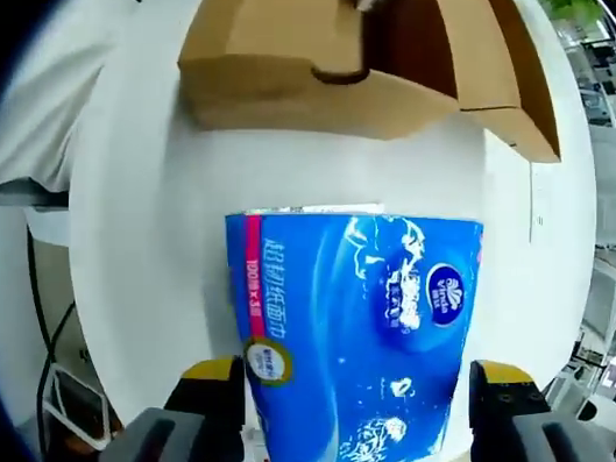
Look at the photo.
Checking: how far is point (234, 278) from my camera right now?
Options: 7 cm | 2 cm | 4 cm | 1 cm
7 cm
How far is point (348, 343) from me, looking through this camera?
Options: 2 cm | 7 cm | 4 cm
7 cm
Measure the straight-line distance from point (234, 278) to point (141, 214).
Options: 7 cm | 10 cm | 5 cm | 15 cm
15 cm
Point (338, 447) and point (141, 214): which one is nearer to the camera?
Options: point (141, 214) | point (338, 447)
point (338, 447)
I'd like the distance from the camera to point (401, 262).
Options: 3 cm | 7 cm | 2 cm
7 cm
